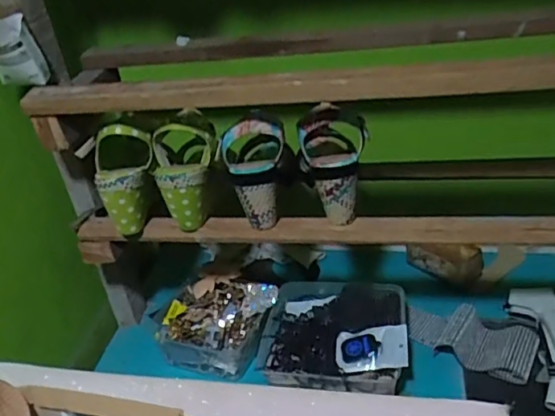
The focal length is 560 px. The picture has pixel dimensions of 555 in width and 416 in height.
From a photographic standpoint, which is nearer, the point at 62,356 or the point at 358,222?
the point at 358,222

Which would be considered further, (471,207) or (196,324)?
(471,207)

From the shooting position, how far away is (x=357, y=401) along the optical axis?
0.60m

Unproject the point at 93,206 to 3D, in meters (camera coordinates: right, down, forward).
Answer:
(-0.277, -0.002, 0.836)

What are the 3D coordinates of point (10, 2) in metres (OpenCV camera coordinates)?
(-0.322, -0.248, 0.674)

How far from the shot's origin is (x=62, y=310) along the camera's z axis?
857 millimetres

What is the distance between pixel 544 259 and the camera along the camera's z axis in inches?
35.64

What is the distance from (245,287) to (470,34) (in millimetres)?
482

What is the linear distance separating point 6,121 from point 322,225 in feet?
1.45

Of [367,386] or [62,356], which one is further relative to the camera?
[62,356]

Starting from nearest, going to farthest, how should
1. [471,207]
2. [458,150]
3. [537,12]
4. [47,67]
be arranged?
[537,12], [47,67], [458,150], [471,207]

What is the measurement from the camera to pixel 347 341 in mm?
768

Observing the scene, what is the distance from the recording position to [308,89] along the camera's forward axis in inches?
23.70

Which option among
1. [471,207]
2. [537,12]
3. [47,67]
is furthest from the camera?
[471,207]

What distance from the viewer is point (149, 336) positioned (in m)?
0.89

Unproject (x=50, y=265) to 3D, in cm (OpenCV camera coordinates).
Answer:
(-34.7, 8.8, 84.4)

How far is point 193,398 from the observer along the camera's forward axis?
613mm

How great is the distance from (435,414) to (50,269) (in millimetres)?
588

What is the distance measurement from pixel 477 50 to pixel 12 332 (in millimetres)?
704

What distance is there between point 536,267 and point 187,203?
1.907 feet

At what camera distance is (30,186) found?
31.44 inches

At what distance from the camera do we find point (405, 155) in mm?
820

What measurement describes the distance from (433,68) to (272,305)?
43.8cm
